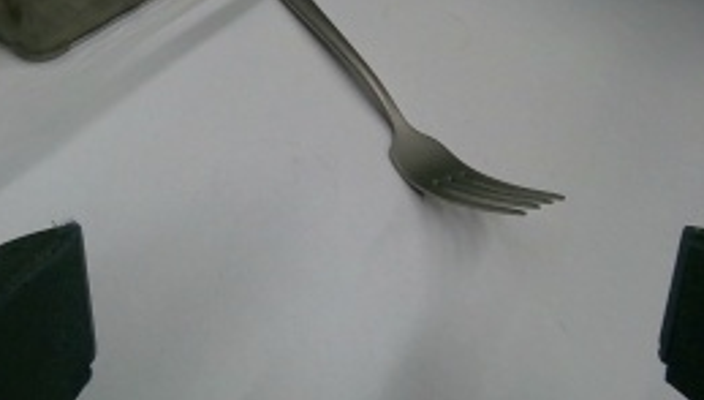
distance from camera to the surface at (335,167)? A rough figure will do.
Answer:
Around 20cm.
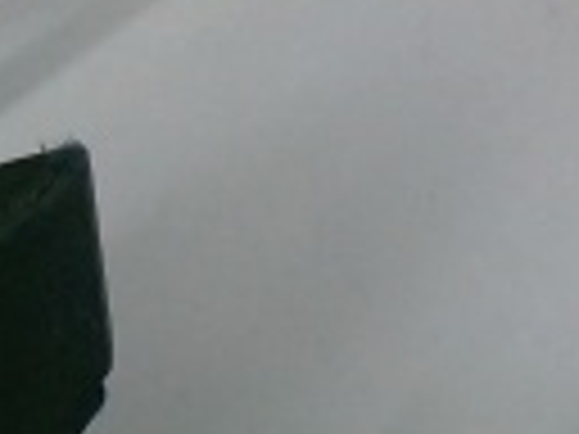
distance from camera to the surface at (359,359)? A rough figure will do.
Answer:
Around 15cm.
